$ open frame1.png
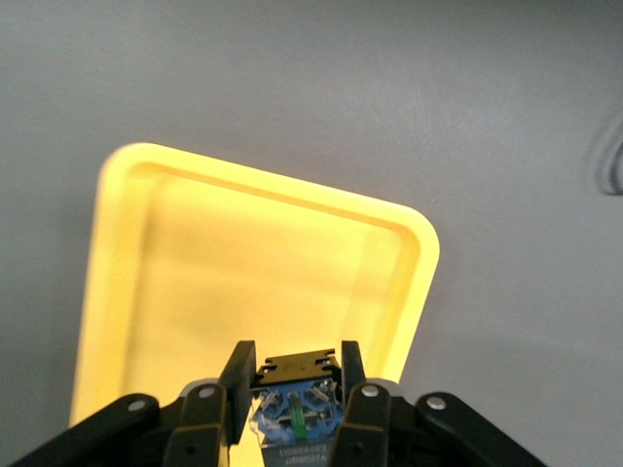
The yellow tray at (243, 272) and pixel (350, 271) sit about 3.6 inches from each other.
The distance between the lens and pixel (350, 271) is 12.4 inches.
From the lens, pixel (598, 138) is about 11.4 inches away.
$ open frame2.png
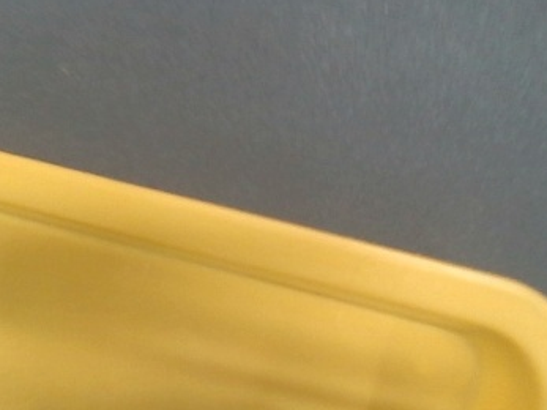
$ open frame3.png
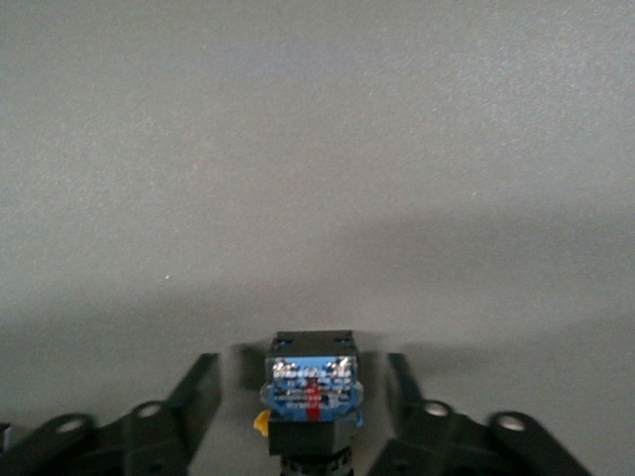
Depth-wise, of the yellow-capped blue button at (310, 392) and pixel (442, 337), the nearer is the yellow-capped blue button at (310, 392).
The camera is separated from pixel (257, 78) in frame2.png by 7.9 inches.
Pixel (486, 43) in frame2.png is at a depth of 7.8 inches.
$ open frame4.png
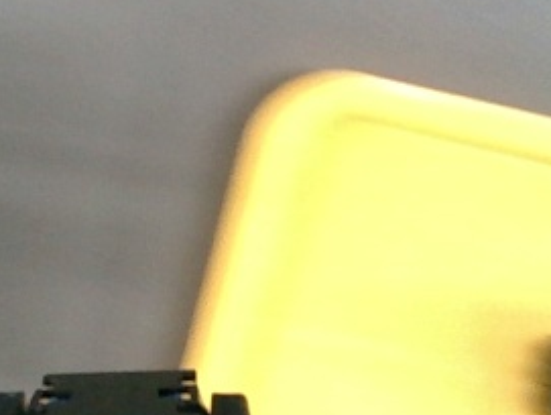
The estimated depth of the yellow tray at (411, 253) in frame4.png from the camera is 14.2 inches.
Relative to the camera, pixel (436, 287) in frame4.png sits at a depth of 14.5 inches.
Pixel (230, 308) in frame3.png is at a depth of 6.4 inches.
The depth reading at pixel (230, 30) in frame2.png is 7.8 inches.
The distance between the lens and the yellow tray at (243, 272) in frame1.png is 12.6 inches.
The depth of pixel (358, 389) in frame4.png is 15.1 inches.
